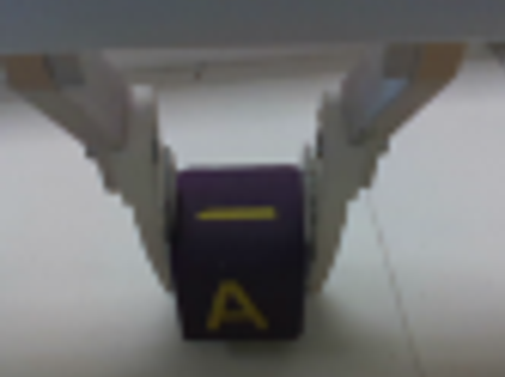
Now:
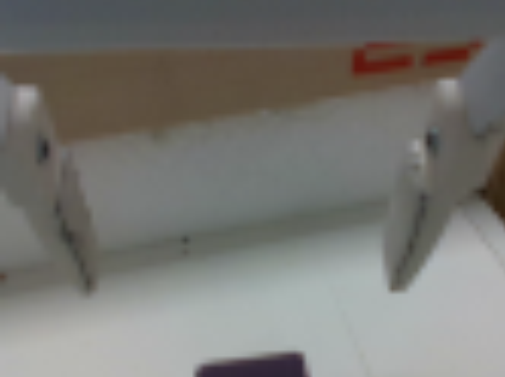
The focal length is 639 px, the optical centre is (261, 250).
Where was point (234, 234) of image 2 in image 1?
[251, 64]
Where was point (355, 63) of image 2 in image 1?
out of view
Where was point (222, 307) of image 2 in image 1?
[227, 136]
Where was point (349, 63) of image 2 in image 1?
out of view
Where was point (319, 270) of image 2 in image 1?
hidden
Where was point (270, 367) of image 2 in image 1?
[261, 178]
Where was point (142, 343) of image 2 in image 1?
hidden
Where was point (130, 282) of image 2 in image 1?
hidden
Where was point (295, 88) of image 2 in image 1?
out of view
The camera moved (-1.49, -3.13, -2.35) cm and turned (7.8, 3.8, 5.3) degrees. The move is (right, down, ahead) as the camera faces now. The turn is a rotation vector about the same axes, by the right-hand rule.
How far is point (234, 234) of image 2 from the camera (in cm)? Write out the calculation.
In image 1: (251, 64)
Lens distortion: small
With the camera's turn undone = (251, 64) rotated by (-7.8, -3.8, -5.3) degrees = (197, 158)
Disparity in y = 158 - 234 = -76 px
Pixels from centre = 158 - 250 = -92 px
Depth = (focal length * move down - pixels from centre * move ahead) / disparity = (639 * (-3.13) - (-92) * (-2.35)) / (-76) = (-2000.07 - 216.2) / (-76) = -2216.27 / (-76) = 29.2 cm
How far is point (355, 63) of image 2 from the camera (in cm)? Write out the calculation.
In image 1: out of view, so can't triangulate
Depth: about 24.1 cm
